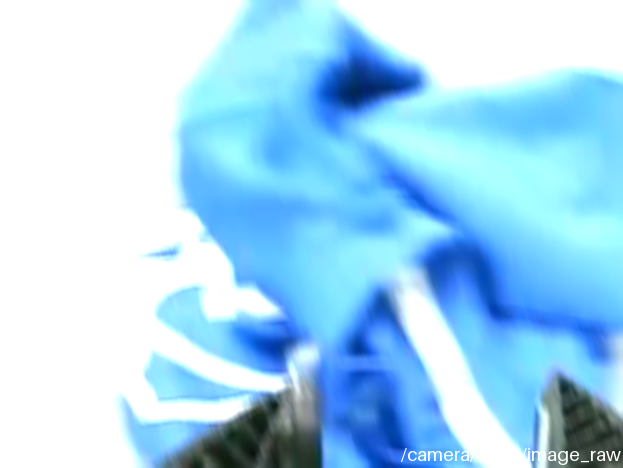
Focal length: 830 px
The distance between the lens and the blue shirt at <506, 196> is 25.7cm.
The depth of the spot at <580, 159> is 26.3cm.
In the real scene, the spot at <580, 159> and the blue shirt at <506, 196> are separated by 2.9cm, point to point.
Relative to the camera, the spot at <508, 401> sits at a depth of 24.9cm.
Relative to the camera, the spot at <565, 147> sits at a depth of 26.4cm.
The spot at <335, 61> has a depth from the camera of 26.1cm.
